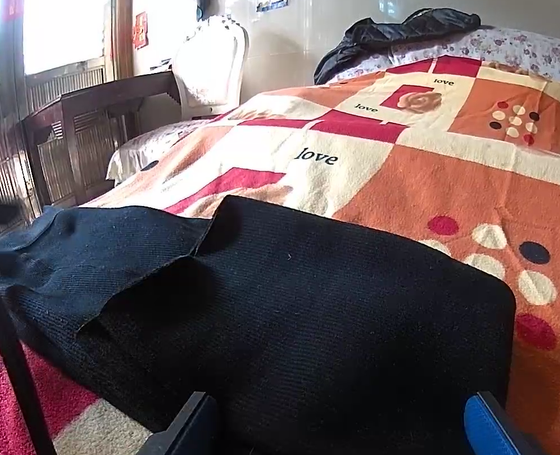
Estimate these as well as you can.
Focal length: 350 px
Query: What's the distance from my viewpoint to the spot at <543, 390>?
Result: 115 millimetres
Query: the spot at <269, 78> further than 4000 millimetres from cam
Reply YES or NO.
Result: NO
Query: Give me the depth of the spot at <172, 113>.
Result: 1933 millimetres
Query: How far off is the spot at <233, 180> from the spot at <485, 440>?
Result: 371 millimetres
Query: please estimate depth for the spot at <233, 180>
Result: 407 millimetres
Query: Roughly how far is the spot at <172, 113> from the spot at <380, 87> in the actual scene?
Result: 1416 millimetres
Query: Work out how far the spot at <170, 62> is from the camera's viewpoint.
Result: 1824 millimetres
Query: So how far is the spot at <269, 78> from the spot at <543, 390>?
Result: 1829 millimetres
